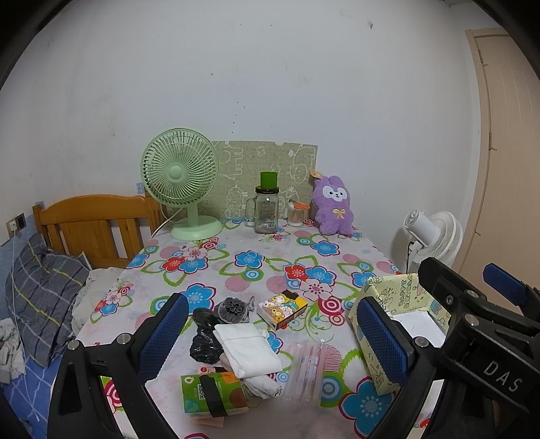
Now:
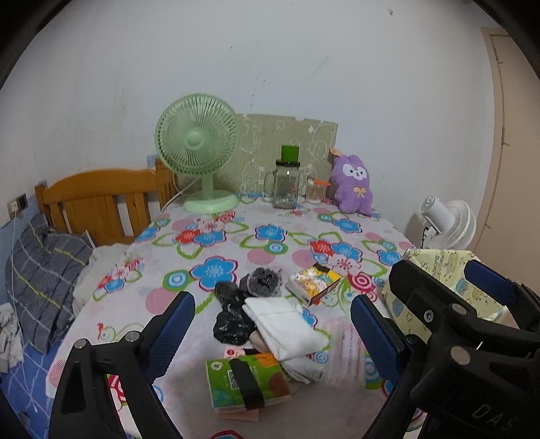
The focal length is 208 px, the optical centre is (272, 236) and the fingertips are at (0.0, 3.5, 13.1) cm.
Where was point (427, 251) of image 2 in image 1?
[392, 277]
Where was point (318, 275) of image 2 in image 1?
[285, 302]
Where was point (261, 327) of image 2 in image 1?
[226, 350]
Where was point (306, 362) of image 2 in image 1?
[265, 380]
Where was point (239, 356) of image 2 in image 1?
[210, 372]
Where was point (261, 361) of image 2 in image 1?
[225, 378]
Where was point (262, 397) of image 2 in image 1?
[223, 408]
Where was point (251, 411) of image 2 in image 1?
[216, 418]
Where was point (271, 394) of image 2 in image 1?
[231, 406]
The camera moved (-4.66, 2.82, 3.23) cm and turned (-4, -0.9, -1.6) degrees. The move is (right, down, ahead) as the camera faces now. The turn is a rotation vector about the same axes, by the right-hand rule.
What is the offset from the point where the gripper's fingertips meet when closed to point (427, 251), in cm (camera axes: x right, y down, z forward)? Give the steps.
In image 1: (392, 277)
Lens distortion: too large to triangulate
Depth by eye ~ 25.3 cm
Right of the camera ~ 23.8 cm
Down from the camera ~ 2.3 cm
From the fingertips = (right, down, depth) - fingertips = (23.8, 2.3, 25.3) - (0.0, 3.5, 13.1) = (23.8, -1.2, 12.2) cm
Between the fingers? no
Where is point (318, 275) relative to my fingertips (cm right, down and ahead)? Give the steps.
In image 1: (285, 302)
Lens distortion: small
With the camera's turn undone = (285, 302) rotated by (4, 0.9, 1.6) degrees = (286, 287)
Shift in x = 286 - 318 = -32 px
Pixels from centre = 286 - 272 = 14 px
Depth = (focal length * move right - pixels from centre * move ahead) / shift = (208 * (-4.66) - 14 * 3.23) / (-32) = (-969.28 - 45.22) / (-32) = -1014.5 / (-32) = 31.7 cm
Right of the camera ~ 7.2 cm
Down from the camera ~ 6.2 cm
From the fingertips = (right, down, depth) - fingertips = (7.2, 6.2, 31.7) - (0.0, 3.5, 13.1) = (7.2, 2.7, 18.6) cm
Between the fingers? no
